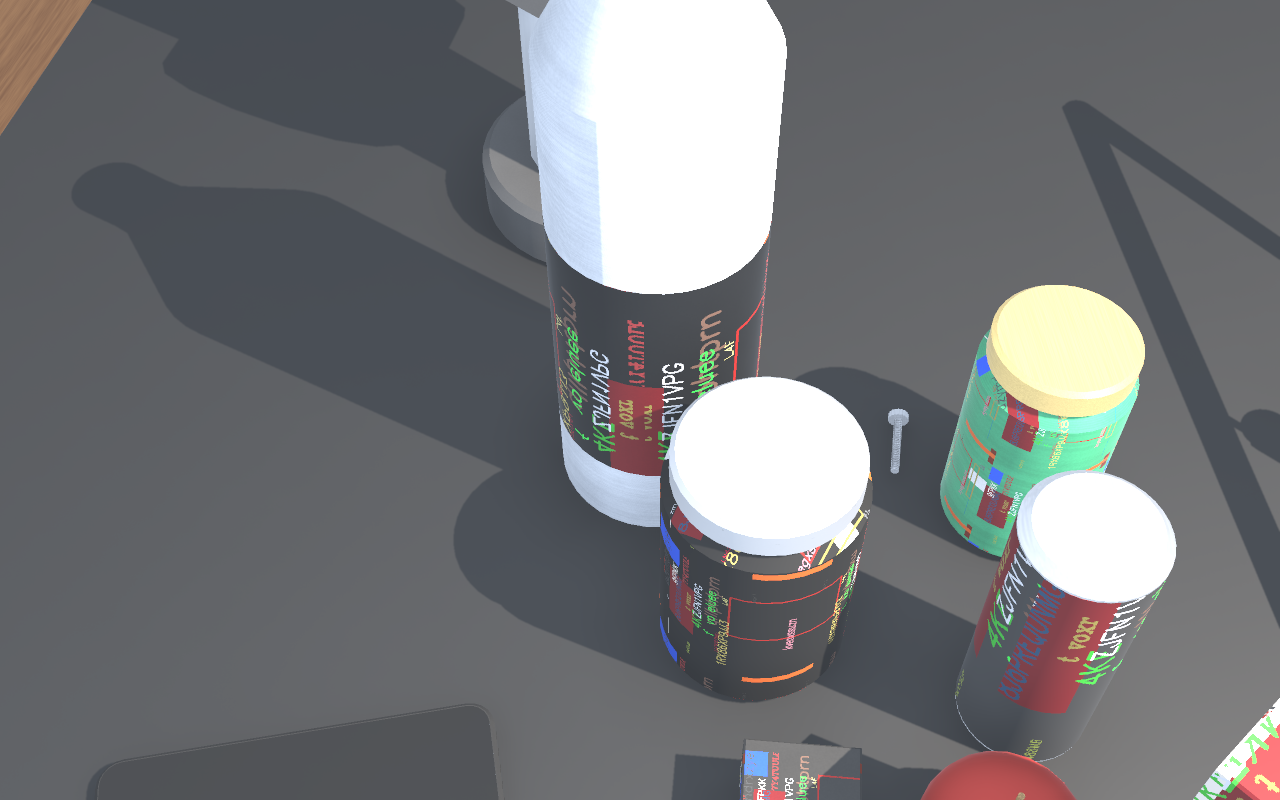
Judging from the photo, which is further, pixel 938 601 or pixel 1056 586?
pixel 938 601

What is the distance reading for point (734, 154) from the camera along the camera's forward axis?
18.66 inches

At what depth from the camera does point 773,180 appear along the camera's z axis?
20.27 inches

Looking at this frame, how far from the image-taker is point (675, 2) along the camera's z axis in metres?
0.439

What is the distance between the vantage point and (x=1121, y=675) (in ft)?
1.937

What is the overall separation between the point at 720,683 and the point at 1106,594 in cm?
17.0

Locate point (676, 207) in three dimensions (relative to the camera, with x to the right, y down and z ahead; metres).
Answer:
(0.012, -0.066, 0.483)

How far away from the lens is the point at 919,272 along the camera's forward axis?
73.4 cm

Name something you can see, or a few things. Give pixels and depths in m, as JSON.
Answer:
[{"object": "jar", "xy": [761, 535], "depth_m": 0.489}]

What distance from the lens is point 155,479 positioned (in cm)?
65.6

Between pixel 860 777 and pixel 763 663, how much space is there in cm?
5.8

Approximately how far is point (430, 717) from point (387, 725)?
17mm

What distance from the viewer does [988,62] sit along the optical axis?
33.03 inches

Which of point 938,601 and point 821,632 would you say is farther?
point 938,601

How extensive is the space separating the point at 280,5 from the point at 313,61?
6.2 centimetres

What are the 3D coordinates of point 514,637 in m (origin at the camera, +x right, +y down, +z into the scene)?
(-0.054, 0.101, 0.604)

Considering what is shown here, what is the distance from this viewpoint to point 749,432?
51.5 centimetres

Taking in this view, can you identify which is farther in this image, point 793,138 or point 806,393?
point 793,138
